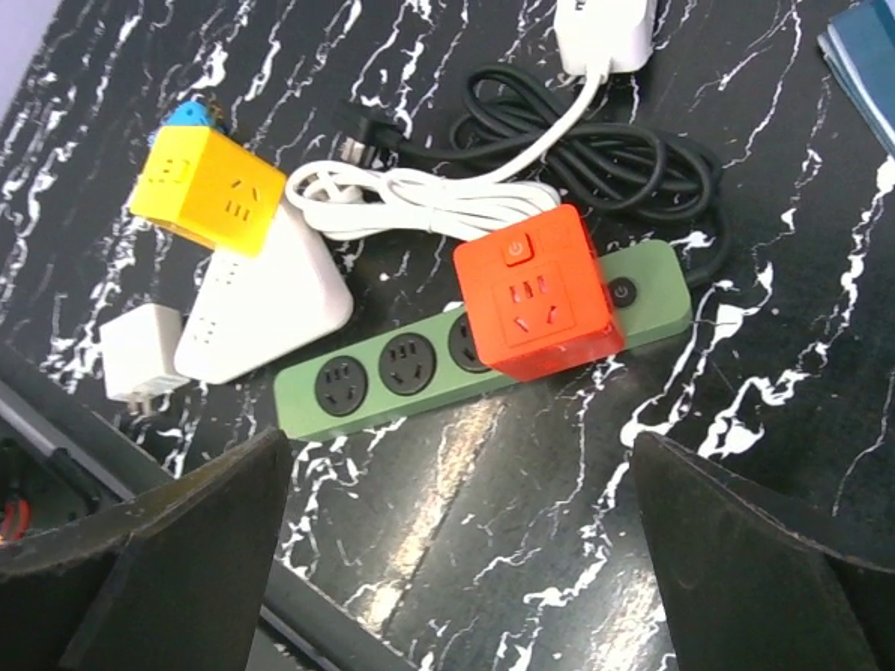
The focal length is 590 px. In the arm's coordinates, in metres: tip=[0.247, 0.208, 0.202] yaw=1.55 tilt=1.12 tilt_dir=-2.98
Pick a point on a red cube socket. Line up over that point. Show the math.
Red cube socket: at (535, 293)
Where the gripper would land: (587, 471)
Gap right in the picture ≈ -0.004 m
Gap up in the picture ≈ 0.073 m
Picture right, in the arm's axes = (cos(yaw), sin(yaw)) = (cos(1.55), sin(1.55)) = (0.021, 1.000)
Picture up, in the arm's axes = (-sin(yaw), cos(yaw)) = (-1.000, 0.021)
Move = gap right × picture right + gap up × picture up = -0.004 × (0.021, 1.000) + 0.073 × (-1.000, 0.021) = (-0.073, -0.002) m
New position = tip + move = (0.247, 0.208) + (-0.073, -0.002) = (0.174, 0.206) m
Distance to move = √((-0.073)² + (-0.002)²) = 0.073 m
Lined up before moving (within 0.02 m)? 0.073 ≥ 0.02, so no
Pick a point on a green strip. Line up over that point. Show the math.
Green strip: at (388, 377)
Where the gripper would land: (587, 471)
Gap right in the picture ≈ -0.106 m
Gap up in the picture ≈ 0.055 m
Picture right, in the arm's axes = (cos(yaw), sin(yaw)) = (cos(1.55), sin(1.55)) = (0.021, 1.000)
Picture up, in the arm's axes = (-sin(yaw), cos(yaw)) = (-1.000, 0.021)
Move = gap right × picture right + gap up × picture up = -0.106 × (0.021, 1.000) + 0.055 × (-1.000, 0.021) = (-0.057, -0.105) m
New position = tip + move = (0.247, 0.208) + (-0.057, -0.105) = (0.190, 0.103) m
Distance to move = √((-0.057)² + (-0.105)²) = 0.119 m
Lined up before moving (within 0.02 m)? 0.119 ≥ 0.02, so no
